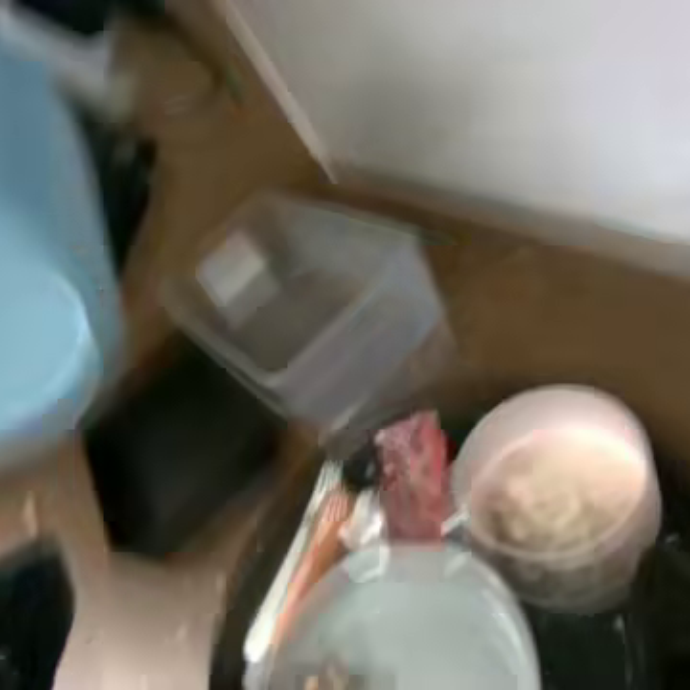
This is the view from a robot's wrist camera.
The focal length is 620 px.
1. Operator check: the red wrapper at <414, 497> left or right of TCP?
Should be right.
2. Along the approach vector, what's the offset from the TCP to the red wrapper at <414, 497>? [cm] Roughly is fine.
32cm along the approach axis.
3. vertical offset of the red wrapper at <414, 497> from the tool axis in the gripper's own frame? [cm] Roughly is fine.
Move the gripper 24cm down.
